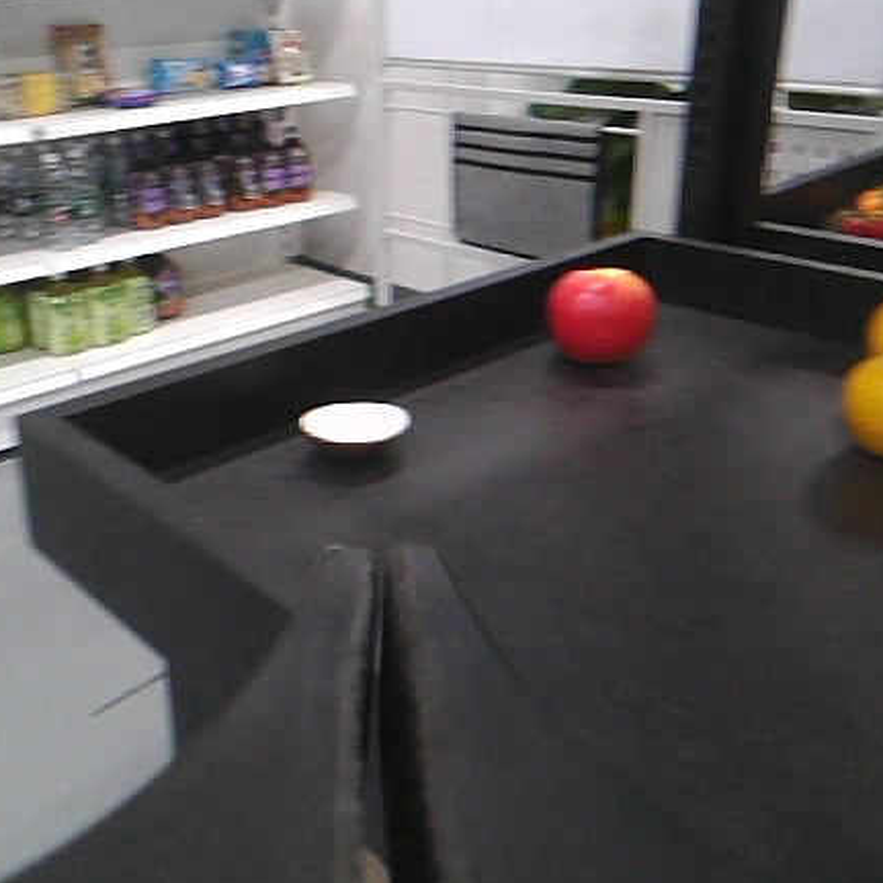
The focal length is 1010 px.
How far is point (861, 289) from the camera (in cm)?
97.6
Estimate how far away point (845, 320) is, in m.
0.994
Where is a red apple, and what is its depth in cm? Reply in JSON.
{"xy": [599, 308], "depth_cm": 91.7}
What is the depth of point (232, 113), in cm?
285.4
